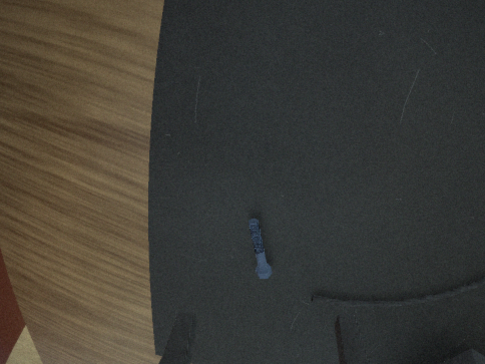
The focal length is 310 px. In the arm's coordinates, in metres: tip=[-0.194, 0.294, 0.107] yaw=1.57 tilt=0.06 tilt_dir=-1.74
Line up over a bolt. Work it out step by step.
Bolt: pixel (259, 247)
Where the gripper would land: (273, 221)
Error right in the picture ≈ -0.008 m
Error up in the picture ≈ -0.014 m
Picture right, in the arm's axes = (cos(yaw), sin(yaw)) = (cos(1.57), sin(1.57)) = (0.001, 1.000)
Picture up, in the arm's axes = (-sin(yaw), cos(yaw)) = (-1.000, 0.001)
Move = error right · picture right + error up · picture up = -0.008 · (0.001, 1.000) + (-0.014) · (-1.000, 0.001) = (0.014, -0.008) m
Target = tip + move = (-0.194, 0.294) + (0.014, -0.008) = (-0.180, 0.286) m
Distance to move = √(0.014² + (-0.008)²) = 0.016 m
Lined up before moving (within 0.02 m)? 0.016 < 0.02, so yes
